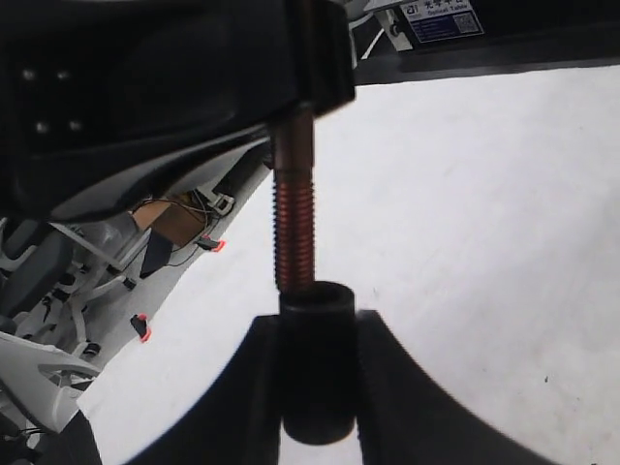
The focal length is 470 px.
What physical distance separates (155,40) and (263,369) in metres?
0.070

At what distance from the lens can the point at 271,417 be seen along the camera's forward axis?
0.324ft

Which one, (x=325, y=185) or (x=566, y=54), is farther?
(x=325, y=185)

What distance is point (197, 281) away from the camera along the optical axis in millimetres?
617

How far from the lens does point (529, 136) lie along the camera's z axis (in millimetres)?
431

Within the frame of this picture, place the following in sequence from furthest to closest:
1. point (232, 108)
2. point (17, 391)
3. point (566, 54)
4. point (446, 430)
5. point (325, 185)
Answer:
point (17, 391), point (325, 185), point (566, 54), point (232, 108), point (446, 430)

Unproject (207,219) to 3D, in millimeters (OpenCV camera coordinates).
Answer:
(-550, 40, 2518)

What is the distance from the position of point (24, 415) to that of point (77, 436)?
1.602 ft

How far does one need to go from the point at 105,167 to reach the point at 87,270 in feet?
11.455

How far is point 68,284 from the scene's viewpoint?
10.041 ft

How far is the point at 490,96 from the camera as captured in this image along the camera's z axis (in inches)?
19.70

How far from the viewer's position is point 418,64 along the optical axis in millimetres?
658

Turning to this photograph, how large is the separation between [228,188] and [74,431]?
203.8 centimetres

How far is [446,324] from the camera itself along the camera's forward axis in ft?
1.173

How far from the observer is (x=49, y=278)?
264.9 centimetres

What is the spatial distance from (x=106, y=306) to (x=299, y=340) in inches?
118.34

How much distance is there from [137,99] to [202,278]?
53.3 centimetres

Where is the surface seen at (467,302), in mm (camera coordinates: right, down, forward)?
(118, 68, 359)

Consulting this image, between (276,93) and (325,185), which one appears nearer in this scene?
(276,93)

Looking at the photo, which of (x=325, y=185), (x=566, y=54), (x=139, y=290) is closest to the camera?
(x=566, y=54)

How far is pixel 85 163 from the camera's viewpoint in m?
0.106

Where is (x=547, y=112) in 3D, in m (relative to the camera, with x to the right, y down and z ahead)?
(0.216, -0.091, 0.437)

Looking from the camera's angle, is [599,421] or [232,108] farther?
[599,421]
